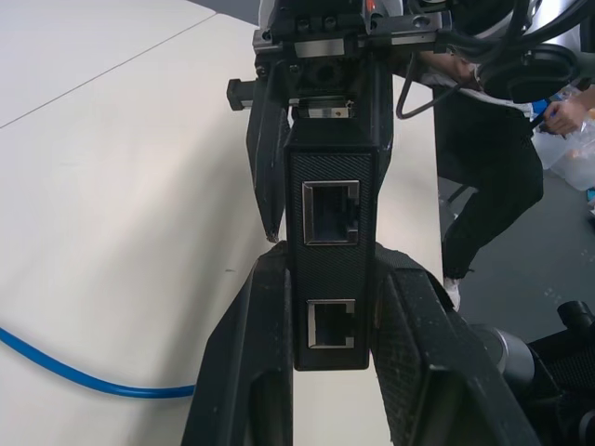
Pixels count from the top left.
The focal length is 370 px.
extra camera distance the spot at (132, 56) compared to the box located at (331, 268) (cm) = 34
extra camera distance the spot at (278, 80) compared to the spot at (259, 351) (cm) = 8
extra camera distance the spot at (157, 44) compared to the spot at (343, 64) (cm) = 32
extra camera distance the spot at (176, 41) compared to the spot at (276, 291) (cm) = 41
